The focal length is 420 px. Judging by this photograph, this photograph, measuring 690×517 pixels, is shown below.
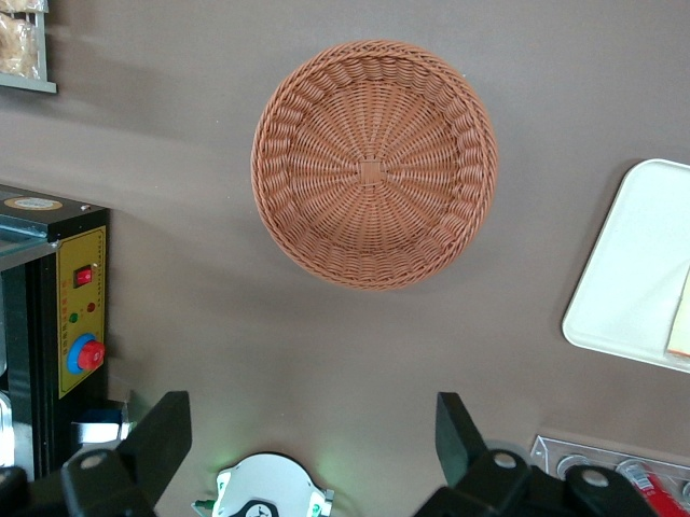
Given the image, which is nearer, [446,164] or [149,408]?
[446,164]

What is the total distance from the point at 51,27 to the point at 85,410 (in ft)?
1.798

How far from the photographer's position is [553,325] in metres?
0.592

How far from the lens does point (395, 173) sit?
1.760 feet

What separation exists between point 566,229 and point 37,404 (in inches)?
29.37

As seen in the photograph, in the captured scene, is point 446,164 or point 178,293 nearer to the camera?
point 446,164

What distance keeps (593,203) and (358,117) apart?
32.2 centimetres

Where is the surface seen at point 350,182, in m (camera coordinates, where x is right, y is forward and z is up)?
(0.004, 0.543, 0.106)

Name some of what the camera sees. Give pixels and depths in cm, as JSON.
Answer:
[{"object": "black control box", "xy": [54, 323], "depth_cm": 53.3}]

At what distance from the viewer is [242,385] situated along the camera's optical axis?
2.192 feet

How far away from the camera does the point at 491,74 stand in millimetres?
504

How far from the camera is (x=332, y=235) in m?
0.568

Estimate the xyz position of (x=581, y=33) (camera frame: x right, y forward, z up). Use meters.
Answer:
(0.272, 0.484, 0.268)

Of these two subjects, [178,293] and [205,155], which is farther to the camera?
[178,293]

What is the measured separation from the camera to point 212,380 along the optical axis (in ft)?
2.198

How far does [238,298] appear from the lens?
623 millimetres

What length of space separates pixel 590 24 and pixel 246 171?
1.484ft

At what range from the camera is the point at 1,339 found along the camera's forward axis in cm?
54.6
